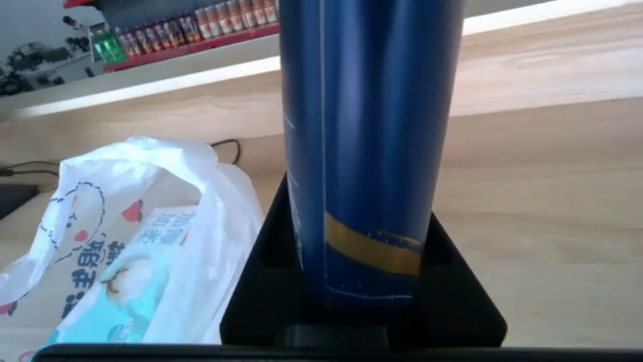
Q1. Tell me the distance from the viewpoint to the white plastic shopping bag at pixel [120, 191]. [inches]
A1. 15.1 inches

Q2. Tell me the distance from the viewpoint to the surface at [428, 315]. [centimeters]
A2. 6.8 centimeters

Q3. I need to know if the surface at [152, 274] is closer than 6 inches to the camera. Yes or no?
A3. no

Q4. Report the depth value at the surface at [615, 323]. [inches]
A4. 9.9 inches

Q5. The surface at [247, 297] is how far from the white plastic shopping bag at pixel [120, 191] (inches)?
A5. 15.0 inches

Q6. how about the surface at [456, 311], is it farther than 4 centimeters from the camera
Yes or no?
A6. yes

